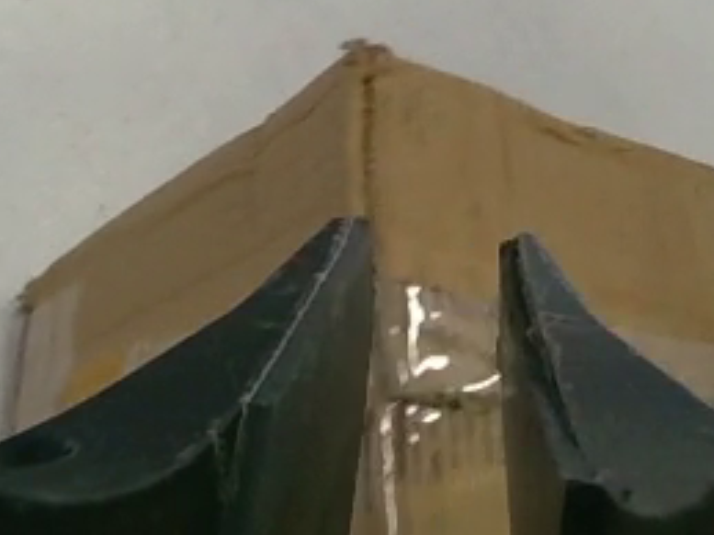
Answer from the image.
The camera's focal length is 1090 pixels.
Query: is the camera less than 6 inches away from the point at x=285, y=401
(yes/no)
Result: Yes
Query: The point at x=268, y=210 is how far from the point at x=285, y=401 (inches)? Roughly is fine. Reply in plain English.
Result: Roughly 6 inches in a straight line.
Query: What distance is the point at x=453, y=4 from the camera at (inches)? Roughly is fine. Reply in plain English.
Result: Roughly 21 inches.
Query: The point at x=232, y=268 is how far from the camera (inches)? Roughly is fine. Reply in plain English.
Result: Roughly 9 inches from the viewpoint.
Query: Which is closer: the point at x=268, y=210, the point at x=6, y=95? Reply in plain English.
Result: The nearer one is the point at x=268, y=210.
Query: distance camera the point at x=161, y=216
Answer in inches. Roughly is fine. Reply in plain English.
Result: It's about 10 inches away.
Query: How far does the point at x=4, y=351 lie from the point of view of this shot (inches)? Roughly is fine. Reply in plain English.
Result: The point at x=4, y=351 sits about 13 inches away.
